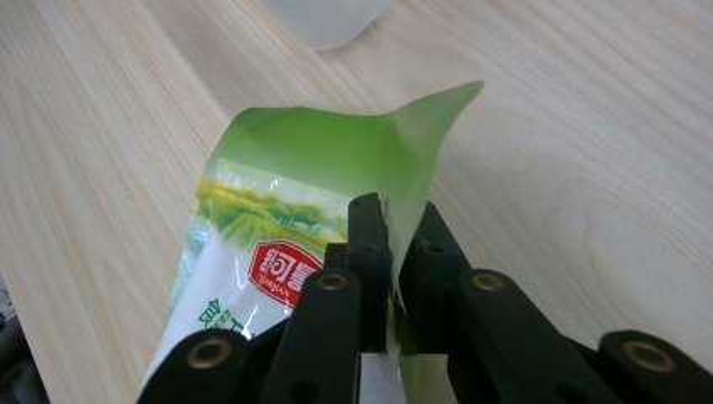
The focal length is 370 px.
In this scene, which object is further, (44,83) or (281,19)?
(44,83)

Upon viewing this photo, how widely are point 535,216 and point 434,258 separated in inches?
3.26

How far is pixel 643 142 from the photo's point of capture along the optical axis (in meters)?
0.134

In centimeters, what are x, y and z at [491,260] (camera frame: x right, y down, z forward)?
(5.3, 2.2, 14.1)

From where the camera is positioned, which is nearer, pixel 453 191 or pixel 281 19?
pixel 453 191

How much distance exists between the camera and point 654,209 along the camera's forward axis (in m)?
0.129

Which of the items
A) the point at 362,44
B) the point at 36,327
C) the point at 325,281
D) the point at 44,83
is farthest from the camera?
the point at 44,83

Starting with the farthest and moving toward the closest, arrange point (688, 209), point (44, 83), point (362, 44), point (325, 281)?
point (44, 83) → point (362, 44) → point (688, 209) → point (325, 281)

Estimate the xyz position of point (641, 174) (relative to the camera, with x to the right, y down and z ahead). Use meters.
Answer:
(0.105, -0.010, 0.132)

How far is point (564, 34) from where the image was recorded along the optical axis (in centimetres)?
14.8

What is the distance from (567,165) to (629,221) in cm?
2.9

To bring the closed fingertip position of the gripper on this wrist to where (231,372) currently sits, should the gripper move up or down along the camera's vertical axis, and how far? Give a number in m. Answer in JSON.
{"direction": "down", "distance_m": 0.017}

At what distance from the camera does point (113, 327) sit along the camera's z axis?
185 mm

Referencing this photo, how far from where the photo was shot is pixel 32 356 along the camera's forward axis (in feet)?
0.646

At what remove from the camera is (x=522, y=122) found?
5.77 inches

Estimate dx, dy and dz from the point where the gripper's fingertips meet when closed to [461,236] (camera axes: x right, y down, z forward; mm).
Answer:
(34, 5, 33)

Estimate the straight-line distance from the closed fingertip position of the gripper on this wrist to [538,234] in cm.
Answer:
6.6

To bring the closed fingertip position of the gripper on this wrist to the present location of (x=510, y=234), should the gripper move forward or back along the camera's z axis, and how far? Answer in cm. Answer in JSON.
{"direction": "forward", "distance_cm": 2.9}

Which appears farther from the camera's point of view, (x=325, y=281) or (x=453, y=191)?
(x=453, y=191)

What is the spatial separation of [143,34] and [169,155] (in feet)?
0.266

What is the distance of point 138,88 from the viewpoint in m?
0.208

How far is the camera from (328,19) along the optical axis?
0.176 meters

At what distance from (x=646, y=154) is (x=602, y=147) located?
1.4 cm

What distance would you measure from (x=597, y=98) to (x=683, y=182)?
0.137 ft

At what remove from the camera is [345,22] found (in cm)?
17.3

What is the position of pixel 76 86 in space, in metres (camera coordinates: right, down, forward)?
(-0.171, -0.072, 0.223)

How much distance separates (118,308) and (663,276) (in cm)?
23.8
